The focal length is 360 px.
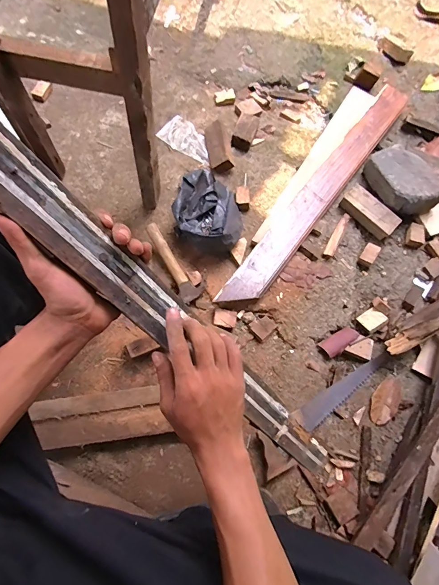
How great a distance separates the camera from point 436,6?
133.5 cm

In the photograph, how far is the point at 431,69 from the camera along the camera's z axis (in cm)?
121.3

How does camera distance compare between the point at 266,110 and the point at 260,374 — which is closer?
the point at 260,374

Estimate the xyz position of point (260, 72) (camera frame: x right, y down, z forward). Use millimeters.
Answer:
(129, -702, 1179)

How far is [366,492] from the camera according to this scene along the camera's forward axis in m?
0.746

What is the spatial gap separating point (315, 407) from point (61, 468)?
58.0 centimetres

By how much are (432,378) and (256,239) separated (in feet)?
1.733

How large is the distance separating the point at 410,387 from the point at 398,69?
1.036m

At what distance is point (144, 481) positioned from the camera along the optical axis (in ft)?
2.446

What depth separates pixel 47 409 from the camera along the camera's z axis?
0.730 m

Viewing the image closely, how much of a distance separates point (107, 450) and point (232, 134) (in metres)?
0.899

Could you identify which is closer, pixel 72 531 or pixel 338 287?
pixel 72 531

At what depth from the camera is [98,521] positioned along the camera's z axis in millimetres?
385

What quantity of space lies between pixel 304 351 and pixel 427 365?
11.19 inches

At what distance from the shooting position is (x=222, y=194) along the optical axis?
0.952 meters

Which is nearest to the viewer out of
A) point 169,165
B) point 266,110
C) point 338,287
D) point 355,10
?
point 338,287

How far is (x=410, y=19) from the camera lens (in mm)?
1307

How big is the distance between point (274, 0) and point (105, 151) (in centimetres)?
84.7

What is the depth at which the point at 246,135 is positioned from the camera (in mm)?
1034

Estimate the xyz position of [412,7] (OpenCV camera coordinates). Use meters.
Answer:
(0.682, -1.006, 1.331)

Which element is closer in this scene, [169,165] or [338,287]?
[338,287]

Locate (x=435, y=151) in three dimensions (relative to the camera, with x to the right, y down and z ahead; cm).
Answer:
(63.2, -41.2, 108.0)

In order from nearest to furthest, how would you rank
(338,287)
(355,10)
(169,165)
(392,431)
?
1. (392,431)
2. (338,287)
3. (169,165)
4. (355,10)
